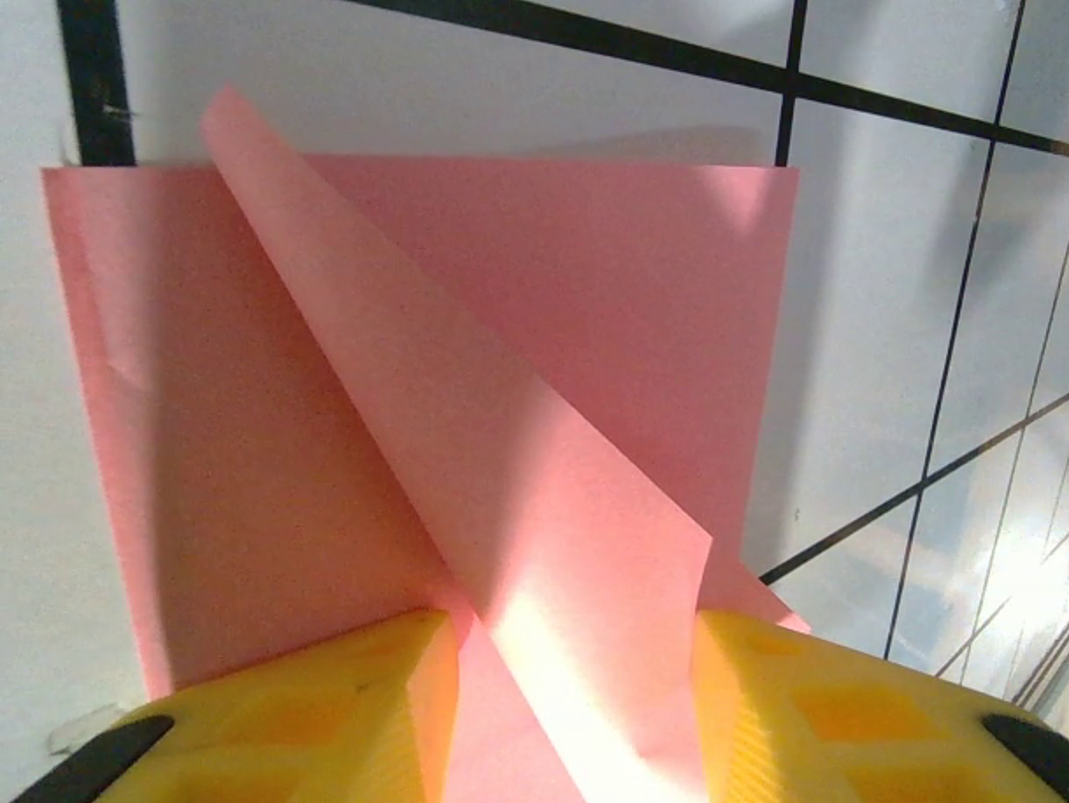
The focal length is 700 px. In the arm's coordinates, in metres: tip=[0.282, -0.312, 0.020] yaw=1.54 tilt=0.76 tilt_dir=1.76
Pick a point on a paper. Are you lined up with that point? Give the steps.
Paper: at (548, 470)
Going straight down, the gripper lands at: (568, 643)
Error right in the picture ≈ -0.004 m
Error up in the picture ≈ 0.028 m
Picture right, in the arm's axes = (cos(yaw), sin(yaw)) = (cos(1.54), sin(1.54)) = (0.031, 1.000)
Picture up, in the arm's axes = (-sin(yaw), cos(yaw)) = (-1.000, 0.031)
Move = error right × picture right + error up × picture up = -0.004 × (0.031, 1.000) + 0.028 × (-1.000, 0.031) = (-0.028, -0.003) m
Target = tip + move = (0.282, -0.312) + (-0.028, -0.003) = (0.254, -0.315) m
Distance to move = √((-0.028)² + (-0.003)²) = 0.028 m
Lined up (within 0.02 m)? 0.028 ≥ 0.02, so no
